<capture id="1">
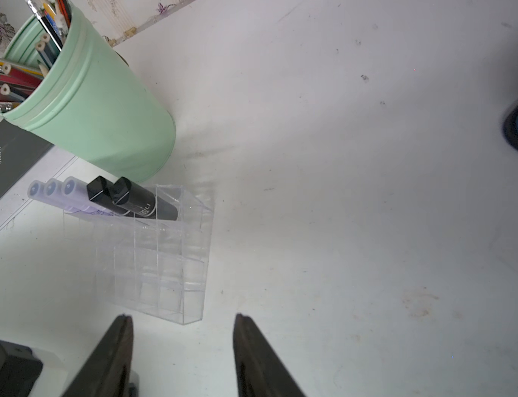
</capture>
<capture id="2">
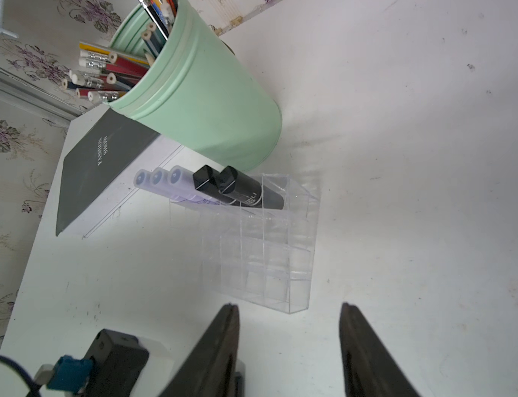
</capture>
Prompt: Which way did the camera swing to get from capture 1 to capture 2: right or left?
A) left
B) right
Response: A)

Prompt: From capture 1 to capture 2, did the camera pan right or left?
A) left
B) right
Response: A)

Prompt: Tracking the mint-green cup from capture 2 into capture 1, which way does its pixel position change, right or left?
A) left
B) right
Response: A)

